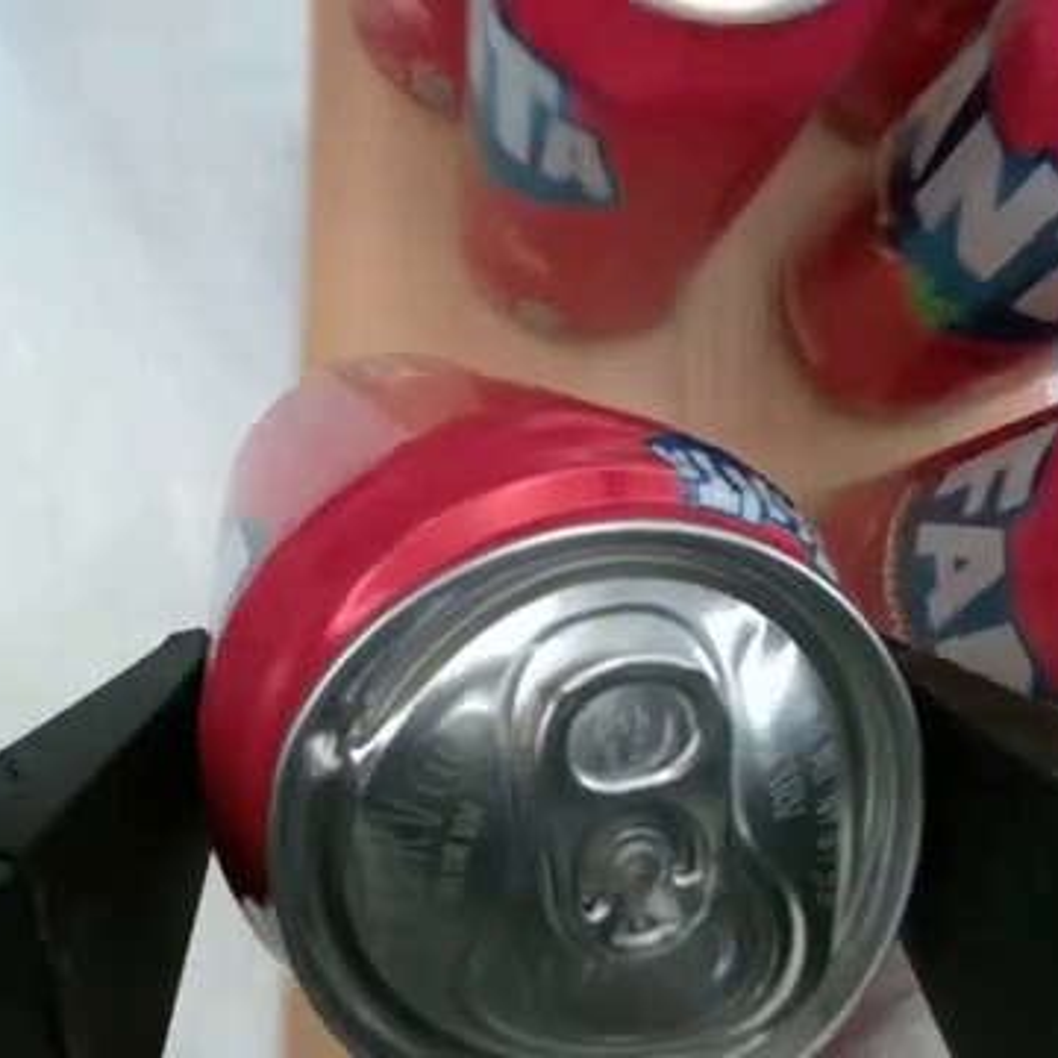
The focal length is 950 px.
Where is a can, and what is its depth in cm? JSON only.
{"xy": [562, 724], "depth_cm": 7.2}
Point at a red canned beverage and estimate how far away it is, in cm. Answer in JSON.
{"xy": [648, 98], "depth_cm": 14.8}
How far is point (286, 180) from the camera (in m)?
0.41
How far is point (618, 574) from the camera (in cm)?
7.2
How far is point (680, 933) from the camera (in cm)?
7.4
